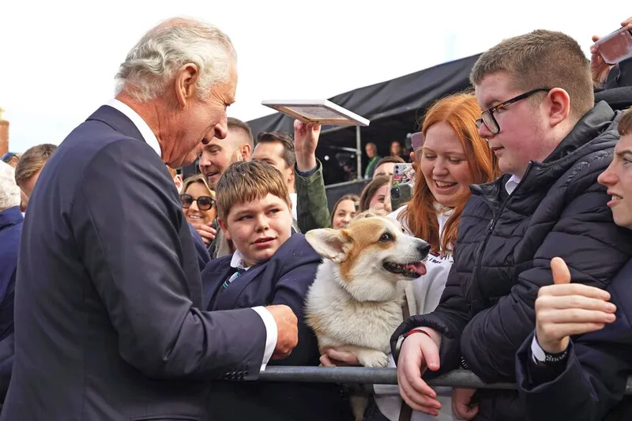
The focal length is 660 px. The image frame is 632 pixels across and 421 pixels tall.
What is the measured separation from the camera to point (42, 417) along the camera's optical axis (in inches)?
80.9

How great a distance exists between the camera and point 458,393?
8.51 ft

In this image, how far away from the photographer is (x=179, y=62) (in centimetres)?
234

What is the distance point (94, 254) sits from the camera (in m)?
1.98

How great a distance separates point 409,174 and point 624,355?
118 inches

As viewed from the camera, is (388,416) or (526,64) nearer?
(526,64)

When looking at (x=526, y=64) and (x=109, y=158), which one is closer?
(x=109, y=158)

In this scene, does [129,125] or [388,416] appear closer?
[129,125]

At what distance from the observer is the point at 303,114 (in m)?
4.21

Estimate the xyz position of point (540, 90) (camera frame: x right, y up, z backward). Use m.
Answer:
(0.84, 0.45, -2.49)

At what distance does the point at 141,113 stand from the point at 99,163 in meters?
0.40

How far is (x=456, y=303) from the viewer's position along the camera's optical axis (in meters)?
2.69

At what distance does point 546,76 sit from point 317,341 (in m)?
1.60

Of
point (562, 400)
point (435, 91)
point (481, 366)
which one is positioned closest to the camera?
point (562, 400)

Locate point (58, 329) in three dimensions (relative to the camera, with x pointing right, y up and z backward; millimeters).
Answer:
(-804, -372, -2064)

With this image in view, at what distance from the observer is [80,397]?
2.03 meters

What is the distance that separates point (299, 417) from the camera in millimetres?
2969

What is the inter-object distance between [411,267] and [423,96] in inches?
290

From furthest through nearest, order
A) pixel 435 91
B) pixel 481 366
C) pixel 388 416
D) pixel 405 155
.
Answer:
pixel 405 155 > pixel 435 91 > pixel 388 416 > pixel 481 366

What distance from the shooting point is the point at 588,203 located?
2.12 metres

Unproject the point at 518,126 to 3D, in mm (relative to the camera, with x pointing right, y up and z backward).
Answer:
(761, 315, -2488)

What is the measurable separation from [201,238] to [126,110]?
2479 mm

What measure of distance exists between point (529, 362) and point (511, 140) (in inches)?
36.2
